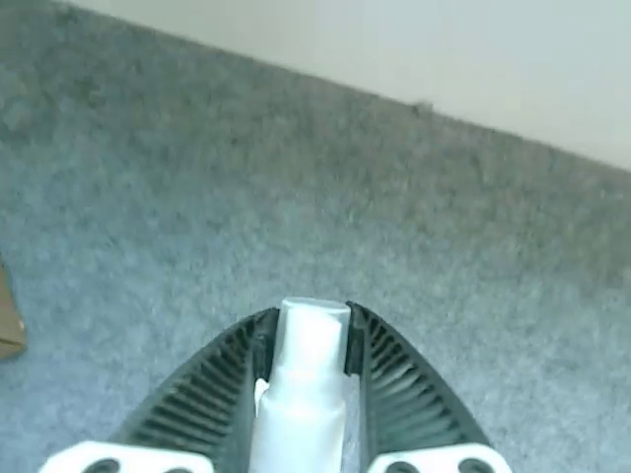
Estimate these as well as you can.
### Quick one: depth of the spot at (322, 58)?
30 cm

### Camera distance of the spot at (374, 144)?
30 cm

### Estimate the distance that separates the spot at (75, 426) and the spot at (17, 279).
9 cm

### Say the depth of the spot at (98, 342).
25 cm

### What's the camera depth reading for the spot at (94, 387)?
24 cm

